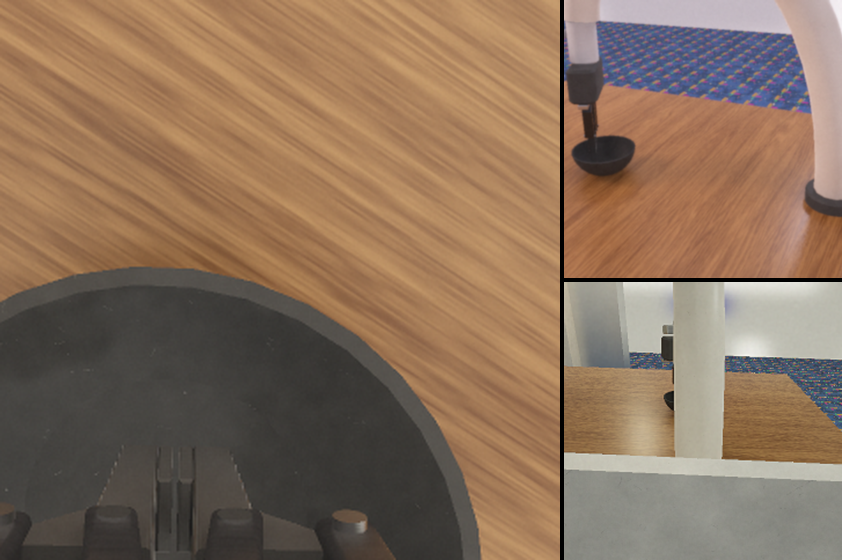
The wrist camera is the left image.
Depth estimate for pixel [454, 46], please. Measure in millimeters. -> ~192 mm.
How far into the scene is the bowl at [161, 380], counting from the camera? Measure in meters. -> ~0.190 m.
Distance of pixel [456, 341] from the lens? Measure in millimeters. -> ~198 mm.
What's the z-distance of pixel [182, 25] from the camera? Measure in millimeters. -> ~188 mm.
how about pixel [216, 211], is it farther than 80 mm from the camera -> Yes.
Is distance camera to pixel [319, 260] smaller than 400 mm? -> Yes.
